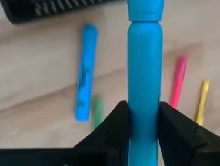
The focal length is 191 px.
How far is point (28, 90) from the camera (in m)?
0.225
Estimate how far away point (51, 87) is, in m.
0.234
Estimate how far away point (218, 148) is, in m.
0.058
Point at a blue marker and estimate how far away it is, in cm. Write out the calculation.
Pixel: (144, 59)
Opposite edges: (127, 76), (161, 76)
Size in pixels = 161 - 127 = 34 px
Actual size ≈ 1.6 cm
Depth = focal length * actual size / size in pixels = 191 * 1.6 / 34 = 9.0 cm
